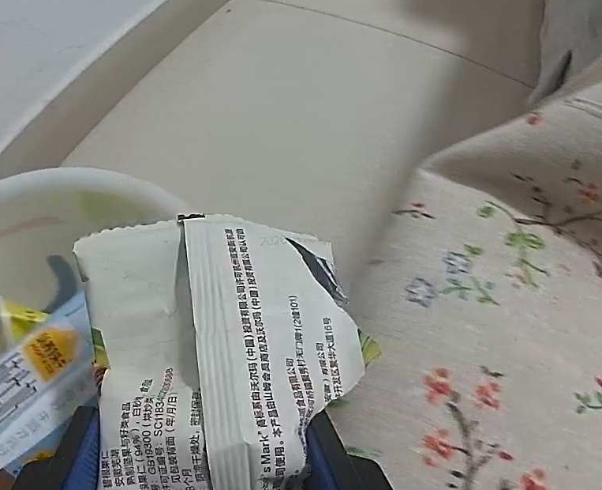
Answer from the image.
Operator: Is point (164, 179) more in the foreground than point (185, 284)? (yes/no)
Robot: No
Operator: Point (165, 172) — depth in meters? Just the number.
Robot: 0.564
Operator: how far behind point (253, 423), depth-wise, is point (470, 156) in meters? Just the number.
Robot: 0.088
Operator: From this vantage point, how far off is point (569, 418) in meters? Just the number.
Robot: 0.110
